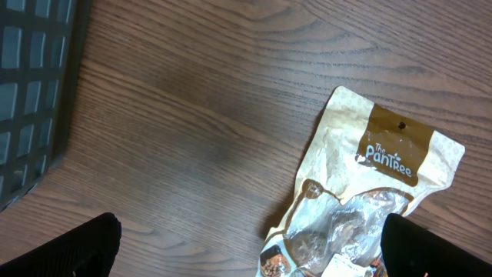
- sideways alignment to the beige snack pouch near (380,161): Right: 0.130 metres.
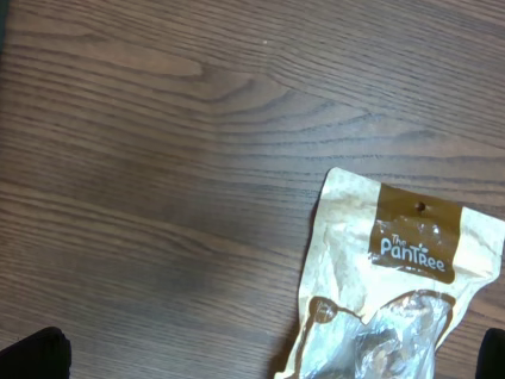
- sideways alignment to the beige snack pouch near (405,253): Right: 0.104 metres.
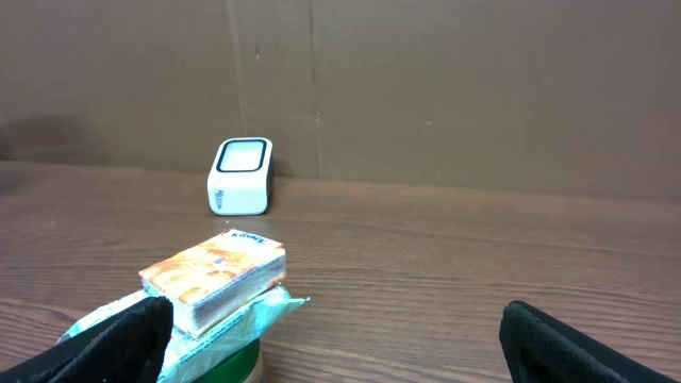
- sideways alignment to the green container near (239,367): Left: 0.062 metres.
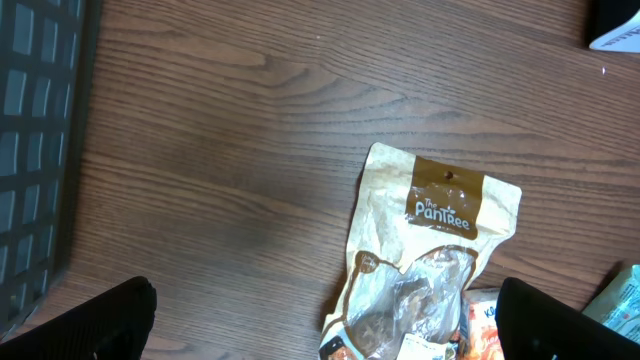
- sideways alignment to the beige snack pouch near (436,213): Right: 0.102 metres.
